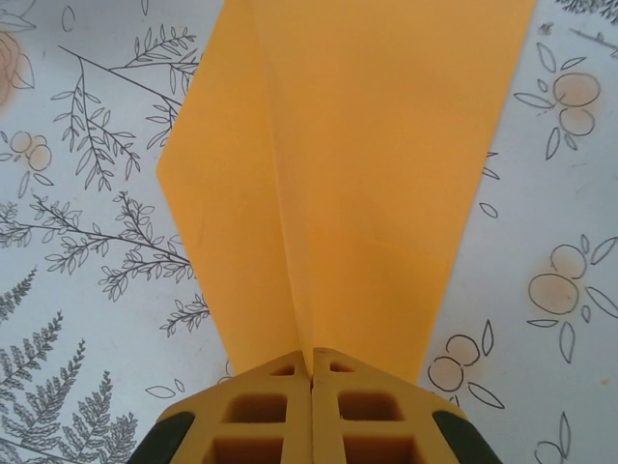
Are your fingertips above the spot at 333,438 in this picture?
Yes.
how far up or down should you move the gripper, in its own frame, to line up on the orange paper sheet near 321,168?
3.8 centimetres up.
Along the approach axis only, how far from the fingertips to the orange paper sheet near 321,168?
4.3 centimetres.
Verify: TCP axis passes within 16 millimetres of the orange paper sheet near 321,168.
No.
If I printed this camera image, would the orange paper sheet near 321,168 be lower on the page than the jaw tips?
No.
